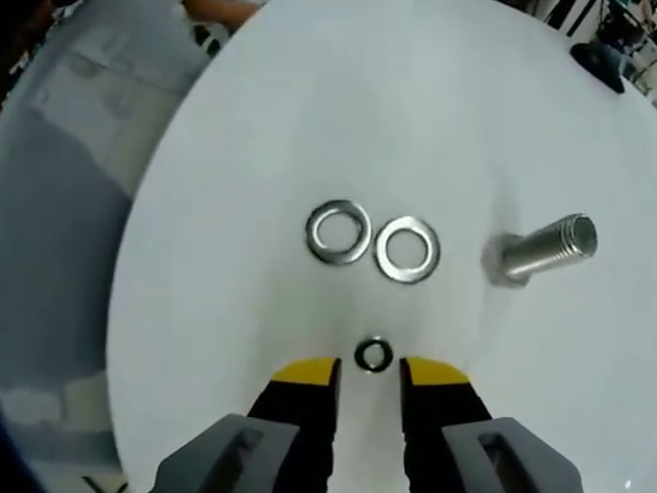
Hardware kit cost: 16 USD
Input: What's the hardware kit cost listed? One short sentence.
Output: The hardware kit costs 16 USD.
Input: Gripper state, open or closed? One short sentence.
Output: The gripper is open.
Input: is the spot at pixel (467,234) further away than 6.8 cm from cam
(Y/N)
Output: Y
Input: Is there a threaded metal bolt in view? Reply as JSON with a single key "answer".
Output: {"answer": "yes"}
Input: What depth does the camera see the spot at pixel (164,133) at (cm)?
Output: 17.7 cm
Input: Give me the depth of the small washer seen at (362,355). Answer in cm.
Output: 12.3 cm
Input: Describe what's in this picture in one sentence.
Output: A gripper with yellow-marked fingertips is over a white surface holding two larger metal rings, a smaller dark ring between the fingers, and a threaded bolt standing off to the right.
